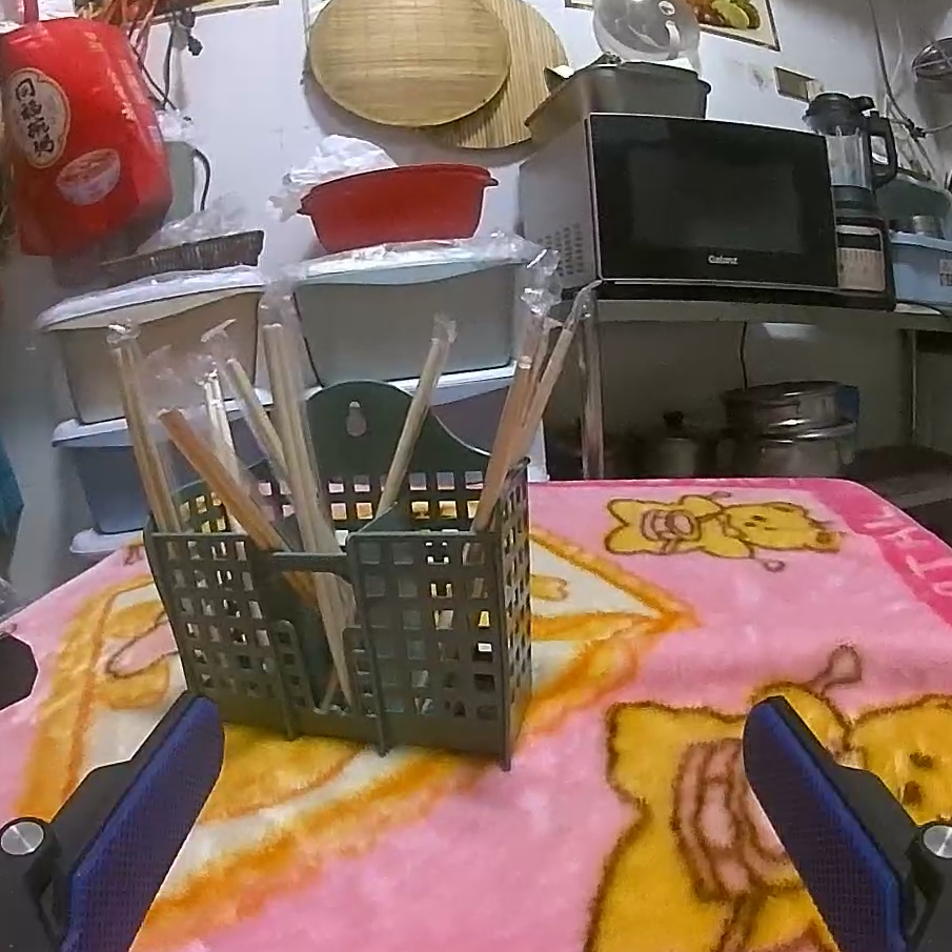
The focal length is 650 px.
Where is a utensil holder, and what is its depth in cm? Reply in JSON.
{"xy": [439, 637], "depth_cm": 26.3}
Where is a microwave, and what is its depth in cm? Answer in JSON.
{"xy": [644, 205], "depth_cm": 81.9}
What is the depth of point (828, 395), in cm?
97.6
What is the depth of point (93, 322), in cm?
71.5
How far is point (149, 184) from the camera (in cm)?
82.8
